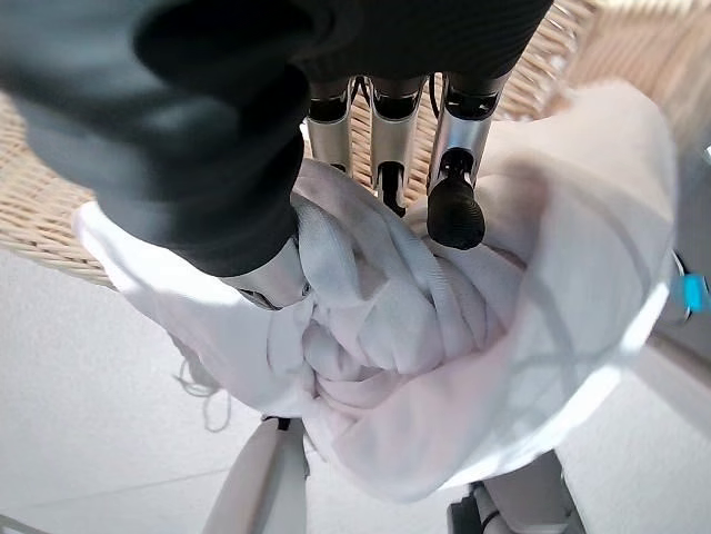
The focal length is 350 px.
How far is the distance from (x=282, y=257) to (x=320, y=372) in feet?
0.235

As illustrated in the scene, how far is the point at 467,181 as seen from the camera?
11.7cm

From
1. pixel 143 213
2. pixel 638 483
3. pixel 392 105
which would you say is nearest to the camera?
pixel 143 213

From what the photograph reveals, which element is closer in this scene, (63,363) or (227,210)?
(227,210)

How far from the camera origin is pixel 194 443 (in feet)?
2.133

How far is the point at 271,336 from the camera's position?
0.141 metres

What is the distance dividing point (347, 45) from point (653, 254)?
15.0cm

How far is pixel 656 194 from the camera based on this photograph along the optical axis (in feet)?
0.487

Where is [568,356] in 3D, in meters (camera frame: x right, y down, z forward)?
(0.082, 0.026, 0.126)

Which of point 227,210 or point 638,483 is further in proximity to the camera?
point 638,483

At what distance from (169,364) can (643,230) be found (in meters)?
0.653

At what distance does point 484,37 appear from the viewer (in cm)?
7.1

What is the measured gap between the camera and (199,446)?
25.66 inches

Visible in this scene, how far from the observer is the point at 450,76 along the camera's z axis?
3.83 inches

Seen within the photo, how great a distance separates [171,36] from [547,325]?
13.5cm

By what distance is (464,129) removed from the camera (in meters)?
0.111

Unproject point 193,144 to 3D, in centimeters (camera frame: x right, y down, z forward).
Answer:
(-2.2, -2.1, 5.2)

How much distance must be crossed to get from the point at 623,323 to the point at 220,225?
0.543 ft

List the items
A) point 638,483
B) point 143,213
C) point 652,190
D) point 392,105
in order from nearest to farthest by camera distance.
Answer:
point 143,213, point 392,105, point 652,190, point 638,483

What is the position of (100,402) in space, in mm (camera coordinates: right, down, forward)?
(-434, 215, 642)

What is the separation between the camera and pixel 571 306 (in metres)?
0.134

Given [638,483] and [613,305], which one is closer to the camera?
[613,305]

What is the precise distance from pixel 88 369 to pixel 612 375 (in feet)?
2.452
